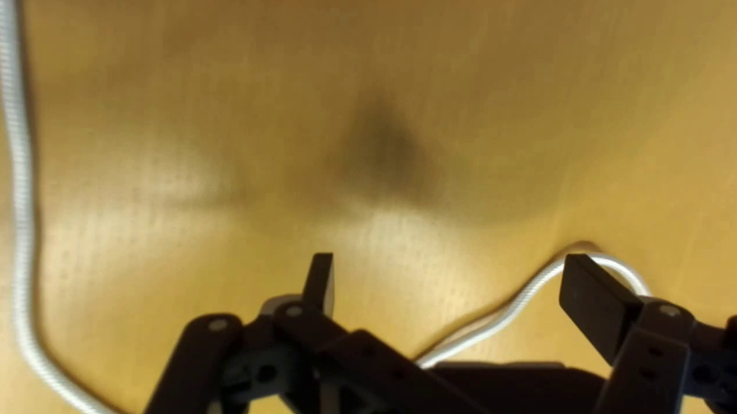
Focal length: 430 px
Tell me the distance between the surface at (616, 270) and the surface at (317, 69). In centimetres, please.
My estimate is 21.0 centimetres.
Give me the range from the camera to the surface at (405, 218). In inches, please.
It's roughly 8.5 inches from the lens.
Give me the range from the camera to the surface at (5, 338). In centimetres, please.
Close to 17.7 centimetres.
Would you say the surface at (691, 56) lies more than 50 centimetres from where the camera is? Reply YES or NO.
NO
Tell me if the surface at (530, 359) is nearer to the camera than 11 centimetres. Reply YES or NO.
NO
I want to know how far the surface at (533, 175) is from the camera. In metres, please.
Around 0.229 metres.
